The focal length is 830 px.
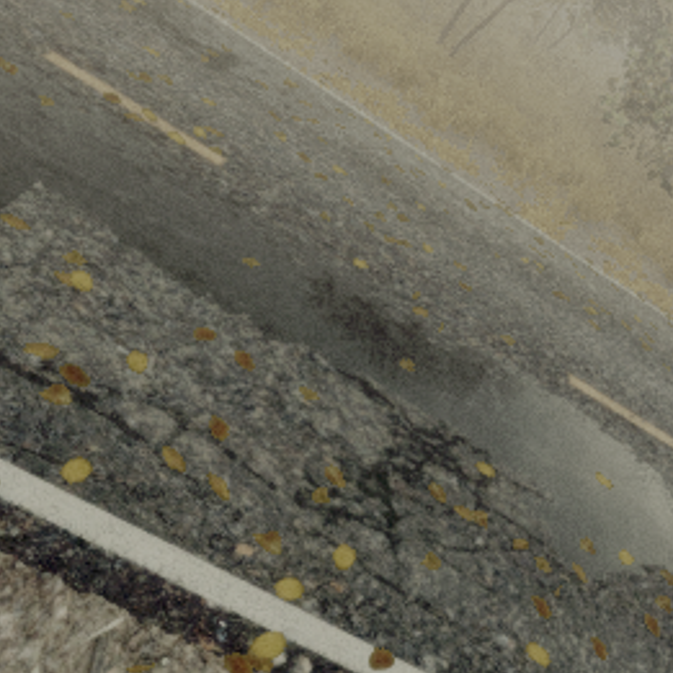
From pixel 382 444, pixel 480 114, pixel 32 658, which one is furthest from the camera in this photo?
pixel 480 114

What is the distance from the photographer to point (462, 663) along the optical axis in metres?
4.23

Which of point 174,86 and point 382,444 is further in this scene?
point 174,86

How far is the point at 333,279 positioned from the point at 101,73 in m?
2.53

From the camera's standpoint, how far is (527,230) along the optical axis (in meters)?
9.98

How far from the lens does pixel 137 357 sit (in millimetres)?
4610

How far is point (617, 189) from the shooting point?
47.5ft

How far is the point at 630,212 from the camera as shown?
1409 centimetres

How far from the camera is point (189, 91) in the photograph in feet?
24.4

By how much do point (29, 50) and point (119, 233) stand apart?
2076 millimetres

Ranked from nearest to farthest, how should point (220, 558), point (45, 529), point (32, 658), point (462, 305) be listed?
1. point (32, 658)
2. point (45, 529)
3. point (220, 558)
4. point (462, 305)

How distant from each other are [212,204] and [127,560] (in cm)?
309

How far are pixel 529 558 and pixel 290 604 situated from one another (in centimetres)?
180

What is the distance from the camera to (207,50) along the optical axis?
27.9ft

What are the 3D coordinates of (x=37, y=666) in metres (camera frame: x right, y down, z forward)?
(-1.13, 1.27, 3.36)

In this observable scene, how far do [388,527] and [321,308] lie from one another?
1.82 meters

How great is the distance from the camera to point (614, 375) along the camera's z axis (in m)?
7.80

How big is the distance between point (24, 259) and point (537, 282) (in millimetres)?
5476

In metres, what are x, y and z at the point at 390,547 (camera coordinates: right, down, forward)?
(0.32, 1.16, 4.55)

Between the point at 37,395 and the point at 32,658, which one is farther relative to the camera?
the point at 37,395

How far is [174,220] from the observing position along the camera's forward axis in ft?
18.8

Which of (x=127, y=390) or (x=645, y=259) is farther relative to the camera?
(x=645, y=259)

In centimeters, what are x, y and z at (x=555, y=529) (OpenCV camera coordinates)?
(149, 129, 542)
